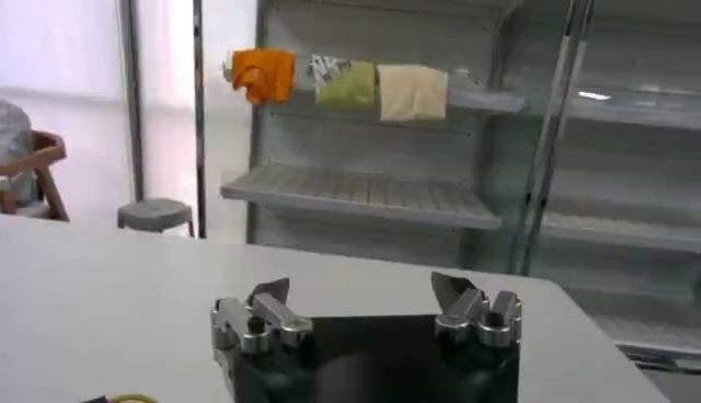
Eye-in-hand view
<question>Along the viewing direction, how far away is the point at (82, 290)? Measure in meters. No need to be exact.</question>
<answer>0.5 m.</answer>
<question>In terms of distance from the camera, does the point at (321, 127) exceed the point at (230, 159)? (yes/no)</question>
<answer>No.</answer>
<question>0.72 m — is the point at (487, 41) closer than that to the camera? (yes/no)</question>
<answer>No.</answer>
